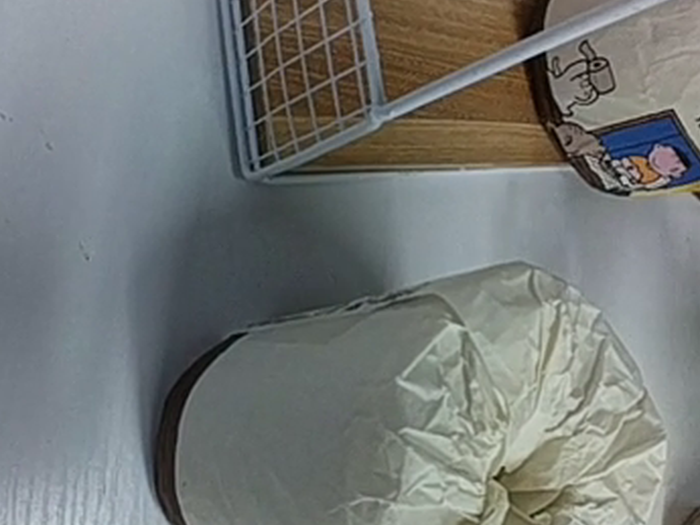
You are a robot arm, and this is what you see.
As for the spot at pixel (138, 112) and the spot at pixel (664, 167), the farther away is the spot at pixel (664, 167).
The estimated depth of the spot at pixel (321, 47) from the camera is 0.264 metres.
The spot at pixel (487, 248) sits 0.321 metres from the camera.
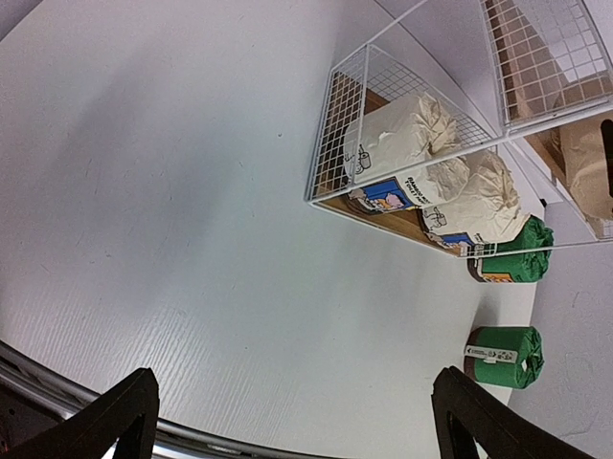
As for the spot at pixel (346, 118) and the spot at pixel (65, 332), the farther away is the spot at pixel (346, 118).
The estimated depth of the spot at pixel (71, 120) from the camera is 0.255 metres.
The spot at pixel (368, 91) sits 0.436 metres from the camera.
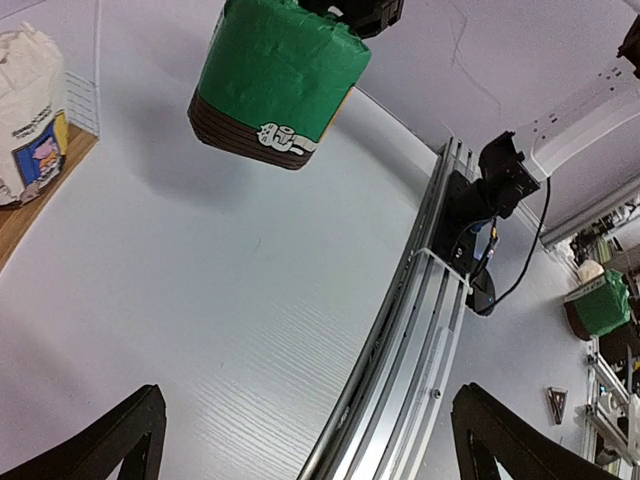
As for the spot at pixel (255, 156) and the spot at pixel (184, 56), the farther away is the spot at pixel (184, 56).
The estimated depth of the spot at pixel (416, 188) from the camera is 0.502 metres.
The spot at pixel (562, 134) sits 0.307 metres from the camera.
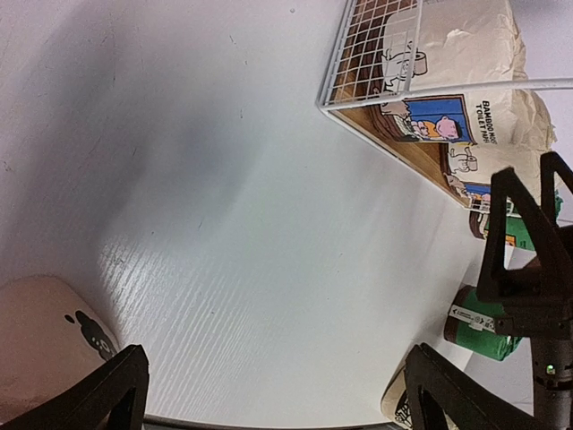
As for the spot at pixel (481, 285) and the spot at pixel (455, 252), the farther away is the spot at pixel (455, 252).
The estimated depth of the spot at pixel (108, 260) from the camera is 0.165 metres.
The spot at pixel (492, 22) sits 0.133 metres from the camera.
